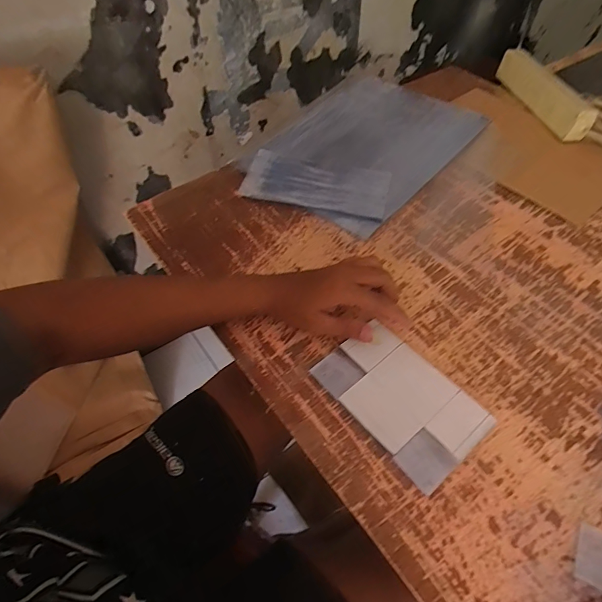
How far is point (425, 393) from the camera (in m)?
0.436
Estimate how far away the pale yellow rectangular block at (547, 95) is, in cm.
77.8
